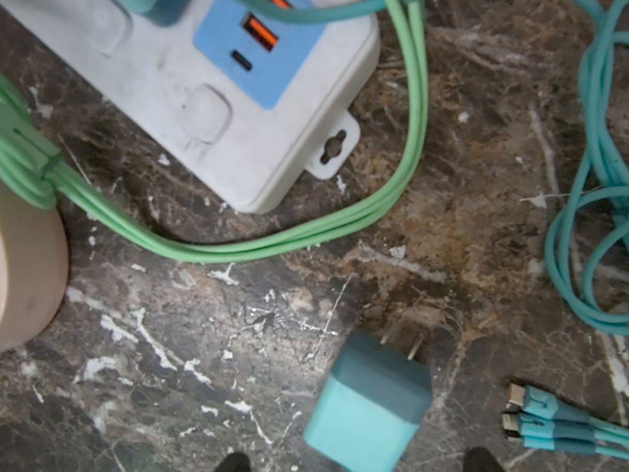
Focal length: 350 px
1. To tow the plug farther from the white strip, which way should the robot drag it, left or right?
Right.
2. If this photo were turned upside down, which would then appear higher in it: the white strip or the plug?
The plug.
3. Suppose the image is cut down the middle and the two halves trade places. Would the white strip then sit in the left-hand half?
No.
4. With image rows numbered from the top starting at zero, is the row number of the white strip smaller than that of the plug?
Yes.
